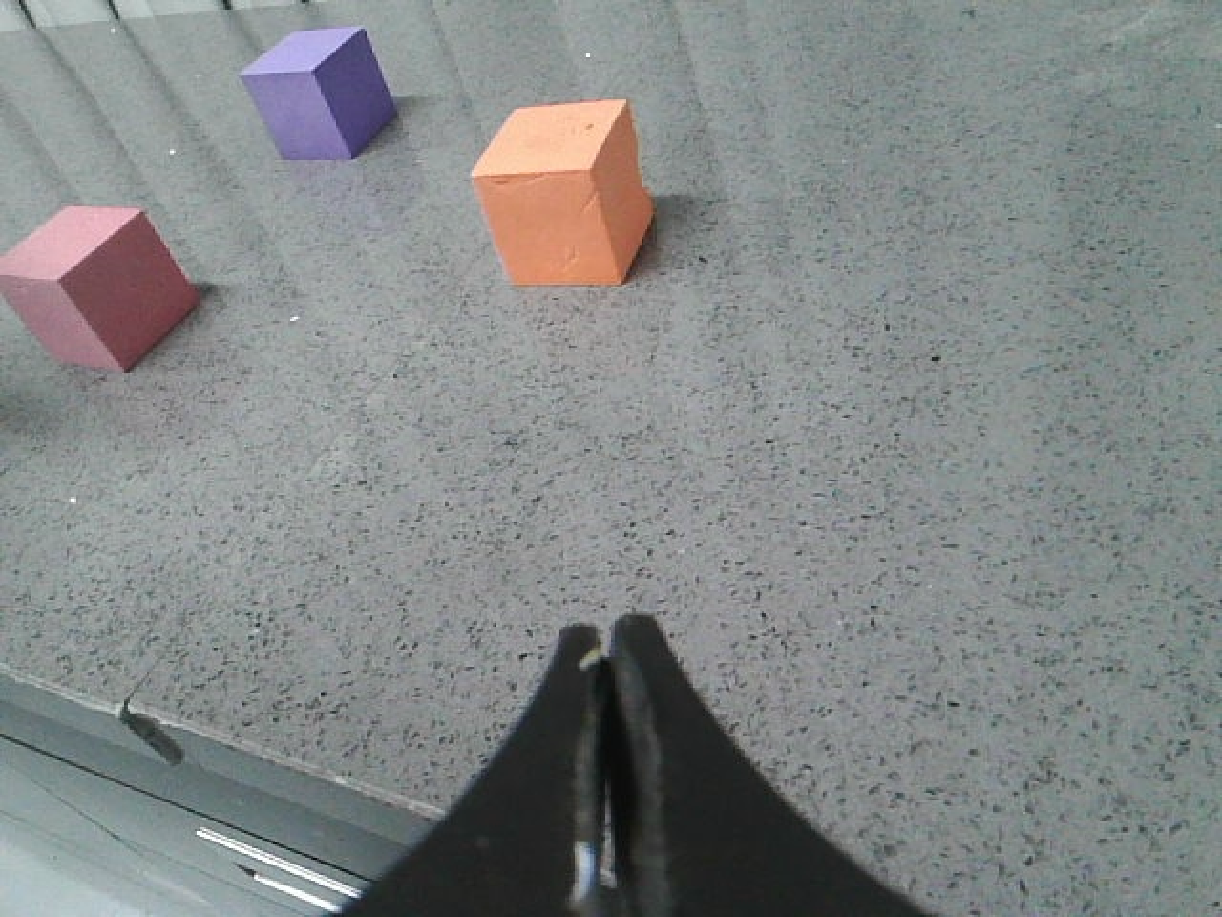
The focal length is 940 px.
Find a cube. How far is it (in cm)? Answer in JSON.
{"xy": [566, 201], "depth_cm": 41.8}
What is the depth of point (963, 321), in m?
0.372
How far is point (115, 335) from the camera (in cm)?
47.9
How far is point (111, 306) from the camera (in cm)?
47.4
